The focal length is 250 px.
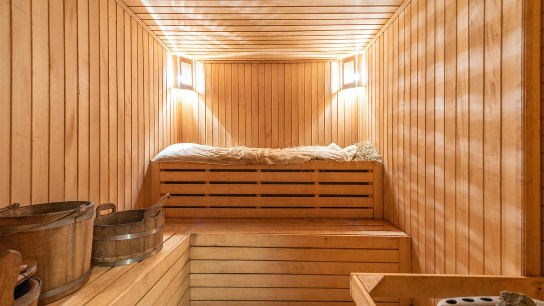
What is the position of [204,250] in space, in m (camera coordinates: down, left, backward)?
(0.87, 0.61, -2.24)

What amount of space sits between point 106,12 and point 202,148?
1.50 metres

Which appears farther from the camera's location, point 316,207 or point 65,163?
point 316,207

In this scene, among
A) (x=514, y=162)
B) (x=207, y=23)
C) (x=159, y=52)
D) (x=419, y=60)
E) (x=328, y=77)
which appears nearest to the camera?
(x=514, y=162)

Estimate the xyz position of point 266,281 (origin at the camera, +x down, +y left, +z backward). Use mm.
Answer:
(1127, 50, -2197)

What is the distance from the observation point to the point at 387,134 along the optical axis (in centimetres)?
270

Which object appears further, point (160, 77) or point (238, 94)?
point (238, 94)

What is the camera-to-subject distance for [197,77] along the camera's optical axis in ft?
13.0

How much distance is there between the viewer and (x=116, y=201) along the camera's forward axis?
2.24 meters

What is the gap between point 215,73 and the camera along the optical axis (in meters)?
3.99

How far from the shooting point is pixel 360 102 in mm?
3615

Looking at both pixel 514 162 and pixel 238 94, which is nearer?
pixel 514 162

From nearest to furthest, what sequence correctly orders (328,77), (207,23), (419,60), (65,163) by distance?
(65,163)
(419,60)
(207,23)
(328,77)

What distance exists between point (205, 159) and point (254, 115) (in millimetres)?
1456

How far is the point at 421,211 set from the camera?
6.81 ft

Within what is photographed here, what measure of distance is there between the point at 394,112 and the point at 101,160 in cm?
270

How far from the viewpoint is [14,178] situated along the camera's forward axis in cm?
134

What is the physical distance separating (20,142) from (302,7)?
7.74 feet

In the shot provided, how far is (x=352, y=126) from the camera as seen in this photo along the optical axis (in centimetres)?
391

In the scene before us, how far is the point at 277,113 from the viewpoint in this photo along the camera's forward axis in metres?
3.98

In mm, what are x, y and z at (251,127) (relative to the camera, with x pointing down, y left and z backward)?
(-411, 328, -3996)

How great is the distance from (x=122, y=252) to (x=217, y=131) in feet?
8.60

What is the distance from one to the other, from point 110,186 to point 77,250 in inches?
41.1
